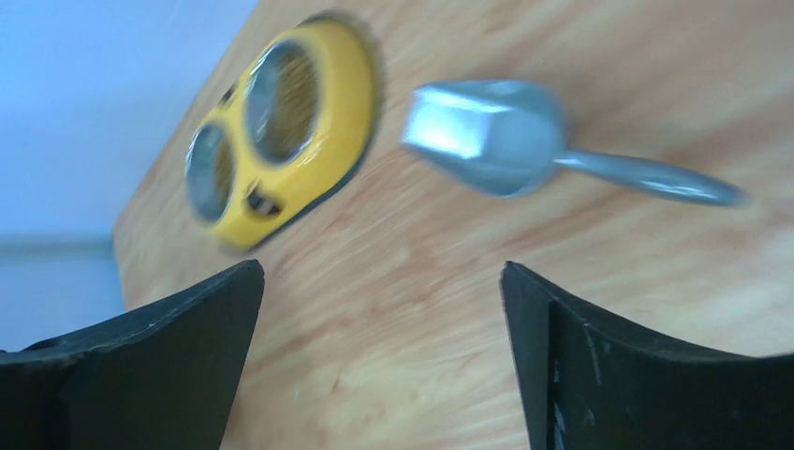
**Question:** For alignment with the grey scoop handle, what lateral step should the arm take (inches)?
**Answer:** 6.0 in to the right.

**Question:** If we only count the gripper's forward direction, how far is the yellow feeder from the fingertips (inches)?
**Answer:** 11.9 in.

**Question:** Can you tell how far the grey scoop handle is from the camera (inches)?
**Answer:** 8.3 in.

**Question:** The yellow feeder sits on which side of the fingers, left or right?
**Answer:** Left.

